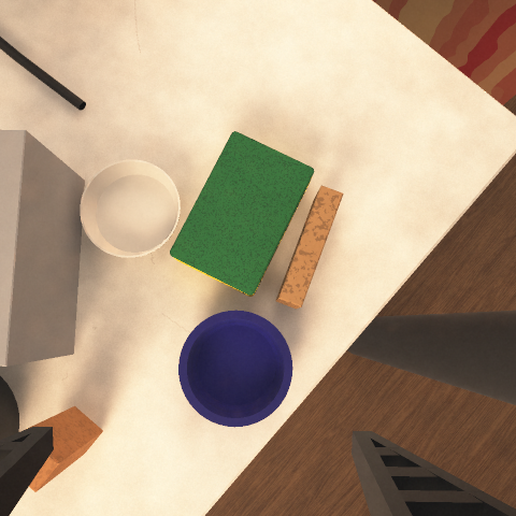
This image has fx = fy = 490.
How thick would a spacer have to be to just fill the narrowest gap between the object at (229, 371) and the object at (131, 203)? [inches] 2 in
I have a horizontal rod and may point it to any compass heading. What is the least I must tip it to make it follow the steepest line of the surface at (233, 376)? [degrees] 0 degrees
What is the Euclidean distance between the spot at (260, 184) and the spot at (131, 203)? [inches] 3 in
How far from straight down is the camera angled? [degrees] 8 degrees
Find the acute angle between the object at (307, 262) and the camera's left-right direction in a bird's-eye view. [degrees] 69 degrees
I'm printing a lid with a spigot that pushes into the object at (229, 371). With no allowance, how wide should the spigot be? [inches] 2 in
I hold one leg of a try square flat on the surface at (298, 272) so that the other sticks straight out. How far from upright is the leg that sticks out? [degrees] 0 degrees
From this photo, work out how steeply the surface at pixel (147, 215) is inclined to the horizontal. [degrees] 0 degrees
